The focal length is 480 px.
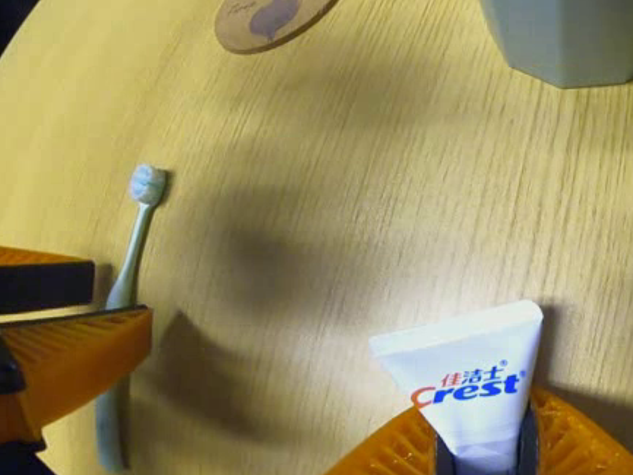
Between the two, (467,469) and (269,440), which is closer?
(467,469)

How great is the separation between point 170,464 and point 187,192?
0.445 ft

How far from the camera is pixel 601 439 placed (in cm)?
8.8

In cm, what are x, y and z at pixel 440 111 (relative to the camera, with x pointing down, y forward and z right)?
(-5.0, 15.3, 4.1)

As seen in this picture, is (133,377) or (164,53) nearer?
(133,377)

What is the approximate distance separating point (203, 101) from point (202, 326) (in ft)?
0.381

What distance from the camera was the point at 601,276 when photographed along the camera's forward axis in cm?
11.5

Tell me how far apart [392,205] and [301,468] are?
0.361 feet

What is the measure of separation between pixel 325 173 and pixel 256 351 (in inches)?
3.04

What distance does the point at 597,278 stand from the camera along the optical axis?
11.6cm

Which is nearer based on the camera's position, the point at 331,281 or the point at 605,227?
the point at 605,227

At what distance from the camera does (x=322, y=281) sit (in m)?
0.161

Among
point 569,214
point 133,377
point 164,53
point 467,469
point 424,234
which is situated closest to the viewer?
point 467,469

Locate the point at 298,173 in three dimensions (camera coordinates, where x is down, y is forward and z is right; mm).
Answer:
(-27, 176, -7)

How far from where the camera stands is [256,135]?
0.632 feet

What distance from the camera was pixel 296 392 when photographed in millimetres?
157

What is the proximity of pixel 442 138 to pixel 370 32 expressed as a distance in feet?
0.226

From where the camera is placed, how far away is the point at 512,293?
12.8 centimetres

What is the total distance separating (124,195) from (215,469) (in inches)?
5.89

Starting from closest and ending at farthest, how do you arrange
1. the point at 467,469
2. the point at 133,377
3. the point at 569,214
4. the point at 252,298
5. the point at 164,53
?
1. the point at 467,469
2. the point at 569,214
3. the point at 252,298
4. the point at 133,377
5. the point at 164,53

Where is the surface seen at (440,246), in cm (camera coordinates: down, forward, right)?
(0.3, 14.2, 3.8)

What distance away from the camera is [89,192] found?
0.820 feet

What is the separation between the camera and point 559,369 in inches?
4.56
